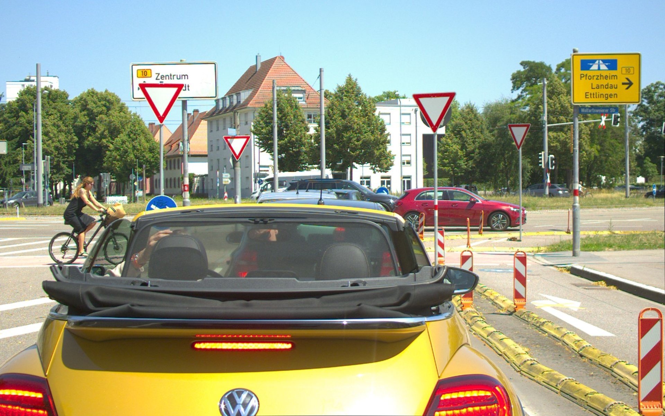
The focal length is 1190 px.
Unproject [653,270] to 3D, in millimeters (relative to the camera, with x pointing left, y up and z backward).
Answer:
(-5531, -1139, -20330)

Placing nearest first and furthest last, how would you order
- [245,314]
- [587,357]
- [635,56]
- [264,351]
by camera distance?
[264,351] < [245,314] < [587,357] < [635,56]

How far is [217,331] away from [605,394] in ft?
19.5

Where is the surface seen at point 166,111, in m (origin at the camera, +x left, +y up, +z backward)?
(2.96, 1.64, -21.37)

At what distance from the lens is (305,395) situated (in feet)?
11.1

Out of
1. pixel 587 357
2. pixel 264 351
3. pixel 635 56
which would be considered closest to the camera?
pixel 264 351

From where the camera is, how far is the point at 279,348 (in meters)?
3.29

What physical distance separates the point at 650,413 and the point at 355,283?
4086 millimetres

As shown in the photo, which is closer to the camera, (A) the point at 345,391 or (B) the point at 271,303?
(A) the point at 345,391

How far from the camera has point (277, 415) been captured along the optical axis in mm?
3338

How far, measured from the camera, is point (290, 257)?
4.64m

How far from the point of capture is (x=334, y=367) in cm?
346

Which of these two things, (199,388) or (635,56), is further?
(635,56)

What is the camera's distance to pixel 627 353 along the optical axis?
11.2 meters

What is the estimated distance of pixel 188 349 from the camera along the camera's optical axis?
3.36 m

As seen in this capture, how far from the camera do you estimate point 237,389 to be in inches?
134

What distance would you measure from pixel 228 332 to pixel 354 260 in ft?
3.69

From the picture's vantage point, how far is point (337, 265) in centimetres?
464

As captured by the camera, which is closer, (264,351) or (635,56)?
(264,351)

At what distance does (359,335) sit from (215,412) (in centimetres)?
56

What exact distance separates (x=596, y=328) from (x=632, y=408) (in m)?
5.76

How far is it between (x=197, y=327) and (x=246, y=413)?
0.44m

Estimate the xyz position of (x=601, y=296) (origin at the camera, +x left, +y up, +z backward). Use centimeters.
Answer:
(-392, -132, -1713)
